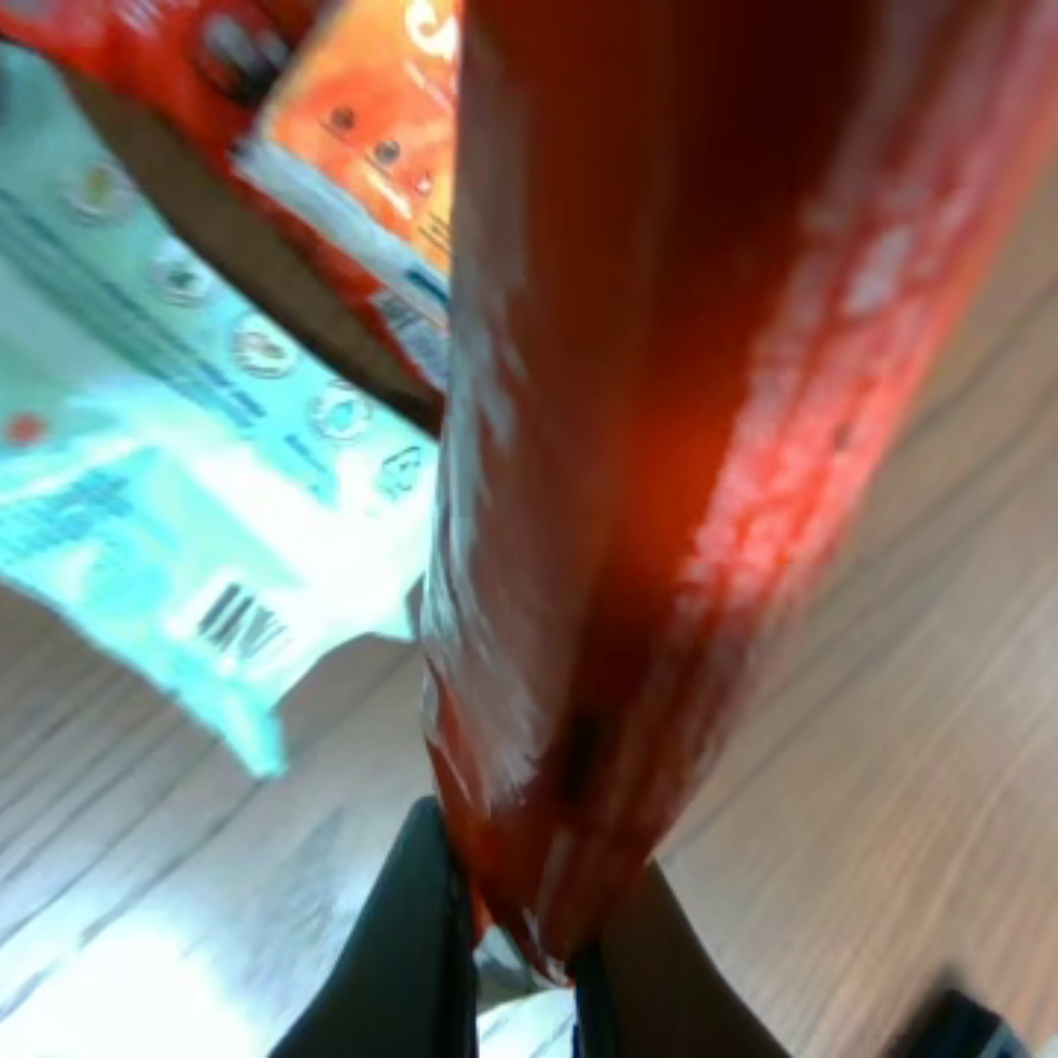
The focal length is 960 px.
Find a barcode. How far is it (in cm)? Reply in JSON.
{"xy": [242, 630], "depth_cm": 18.0}
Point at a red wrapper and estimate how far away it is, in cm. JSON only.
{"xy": [750, 166], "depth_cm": 3.9}
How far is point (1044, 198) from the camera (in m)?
0.311
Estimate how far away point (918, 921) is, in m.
0.306
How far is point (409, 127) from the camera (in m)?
0.149
